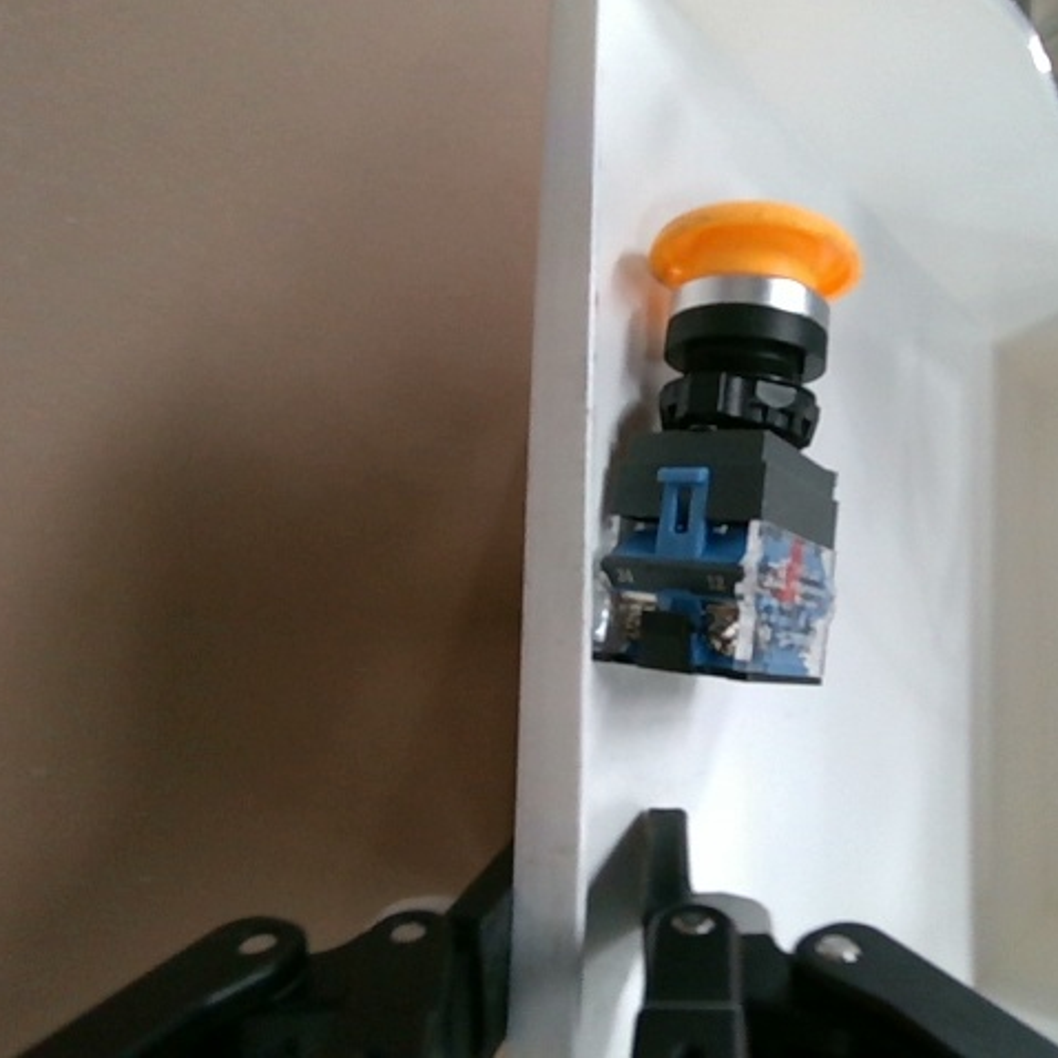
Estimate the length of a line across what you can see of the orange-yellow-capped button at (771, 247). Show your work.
Physical span ≈ 4.0 cm
Edges: (656, 239), (857, 254)
Span in pixels = √((857 − 656)² + (254 − 239)²) = 202 px
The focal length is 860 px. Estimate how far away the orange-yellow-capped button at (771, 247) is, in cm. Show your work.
Depth = focal length × physical span / span in pixels = 860 × 4.0 / 202 = 17.0 cm
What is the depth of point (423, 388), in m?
0.391
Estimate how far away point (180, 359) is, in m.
0.305
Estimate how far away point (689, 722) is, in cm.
18.7
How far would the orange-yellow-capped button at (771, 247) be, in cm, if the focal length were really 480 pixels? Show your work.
Depth = focal length × physical span / span in pixels = 480 × 4.0 / 202 = 9.5 cm
